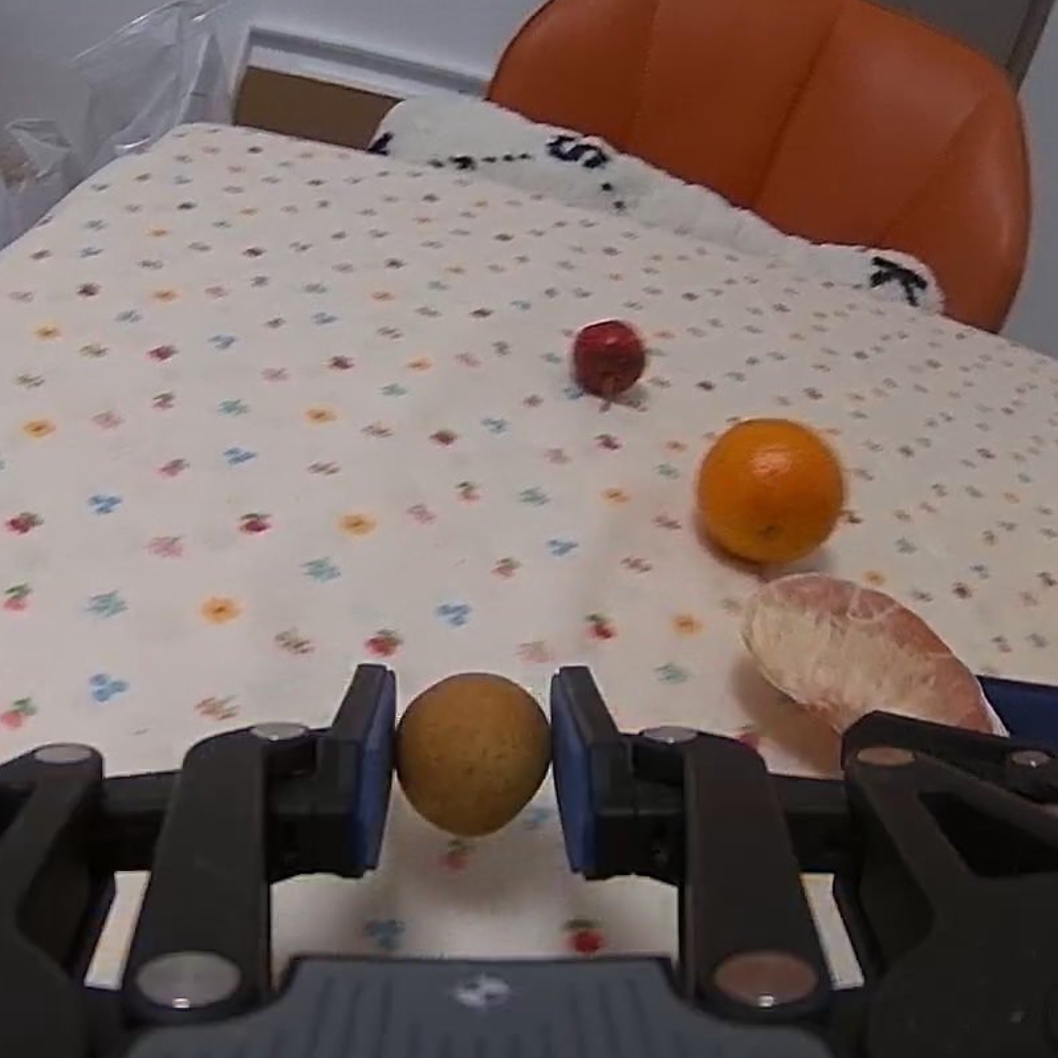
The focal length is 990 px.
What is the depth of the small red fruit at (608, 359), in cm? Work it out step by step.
True size ≈ 2.8 cm
Edge pixels: (608, 320), (608, 401)
Size in the image = 401 − 320 = 81 px
Depth = focal length × true size / size in the image = 990 × 2.8 / 81 = 34.2 cm
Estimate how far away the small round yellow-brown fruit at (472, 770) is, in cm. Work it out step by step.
True size ≈ 2.5 cm
Edge pixels: (472, 672), (472, 838)
Size in the image = 838 − 672 = 166 px
Depth = focal length × true size / size in the image = 990 × 2.5 / 166 = 14.9 cm
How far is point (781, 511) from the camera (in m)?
0.263
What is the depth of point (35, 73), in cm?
159.1
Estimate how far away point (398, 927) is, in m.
0.161
